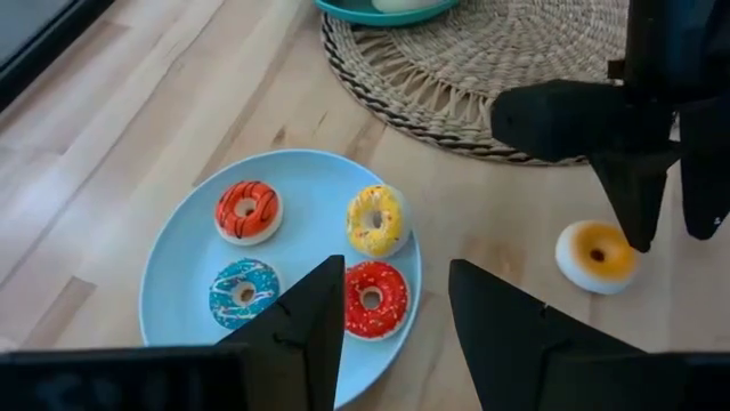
**Question:** Report the distance the light-blue plate near x=183, y=268 lies ahead of the fingertips along the gripper's heading. Round it. Reply in plain English.
**Answer:** Moving straight along its axis, the tool tip reaches the level of the light-blue plate near x=183, y=268 after 14 centimeters.

**Question:** Horizontal alignment with the orange donut near x=599, y=256 requires moving which way, left or right? Reply in plain English.
**Answer:** Relative to my fingers, the orange donut near x=599, y=256 is on my right.

**Question:** how far left-right is the light-blue plate near x=183, y=268 relative to the hand
Round it. Reply in plain English.
**Answer:** The sideways correction needed to align the end effector with the light-blue plate near x=183, y=268 is 15 centimeters to the left.

